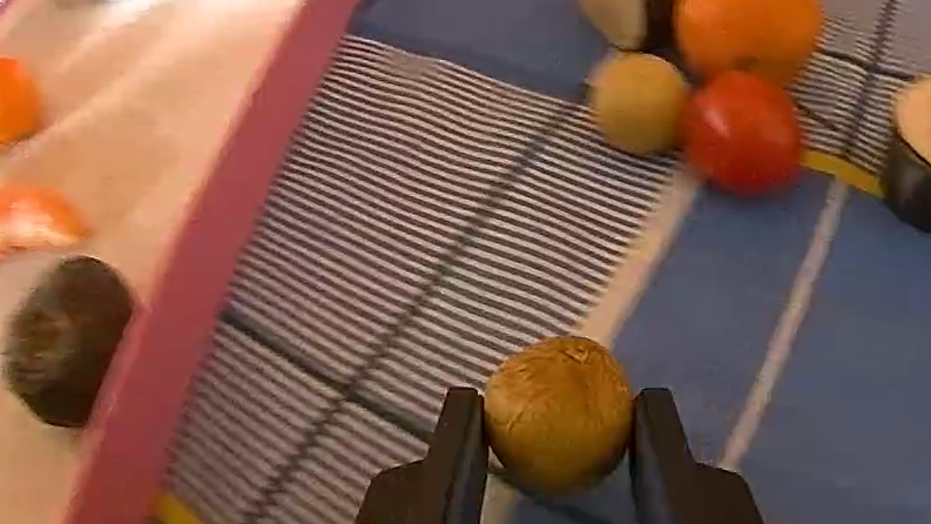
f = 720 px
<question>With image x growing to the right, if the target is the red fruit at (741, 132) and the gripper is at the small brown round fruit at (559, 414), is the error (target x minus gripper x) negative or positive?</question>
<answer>Positive</answer>
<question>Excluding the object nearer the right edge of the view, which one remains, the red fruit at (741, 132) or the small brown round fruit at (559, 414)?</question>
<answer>The small brown round fruit</answer>
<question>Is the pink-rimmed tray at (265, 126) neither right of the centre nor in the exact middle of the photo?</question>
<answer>Yes</answer>
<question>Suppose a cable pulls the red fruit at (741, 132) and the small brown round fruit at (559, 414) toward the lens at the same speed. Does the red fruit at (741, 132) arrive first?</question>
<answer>No</answer>
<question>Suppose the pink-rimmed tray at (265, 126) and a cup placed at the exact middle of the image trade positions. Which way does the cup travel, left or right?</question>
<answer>Left</answer>
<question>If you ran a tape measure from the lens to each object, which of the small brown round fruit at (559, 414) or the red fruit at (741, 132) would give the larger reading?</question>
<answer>The red fruit</answer>
